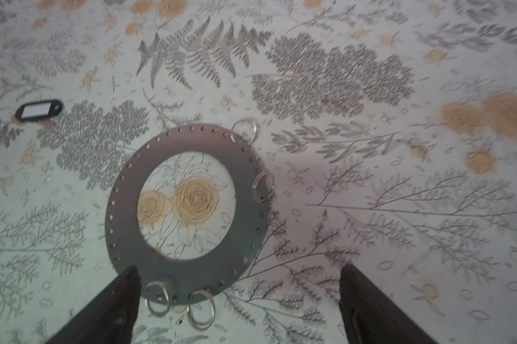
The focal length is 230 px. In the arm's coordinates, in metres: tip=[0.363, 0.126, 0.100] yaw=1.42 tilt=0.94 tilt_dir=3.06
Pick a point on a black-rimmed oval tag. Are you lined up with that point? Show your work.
Black-rimmed oval tag: pixel (33, 111)
Going straight down, the gripper lands at: (250, 276)
Error right in the picture ≈ -0.228 m
Error up in the picture ≈ 0.148 m
Picture right, in the arm's axes = (cos(yaw), sin(yaw)) = (cos(1.42), sin(1.42)) = (0.150, 0.989)
Picture up, in the arm's axes = (-sin(yaw), cos(yaw)) = (-0.989, 0.150)
Move = error right × picture right + error up × picture up = -0.228 × (0.150, 0.989) + 0.148 × (-0.989, 0.150) = (-0.181, -0.203) m
Goal = tip + move = (0.363, 0.126) + (-0.181, -0.203) = (0.182, -0.077) m
Distance to move = √((-0.181)² + (-0.203)²) = 0.272 m
Lined up (within 0.02 m)? 0.272 ≥ 0.02, so no
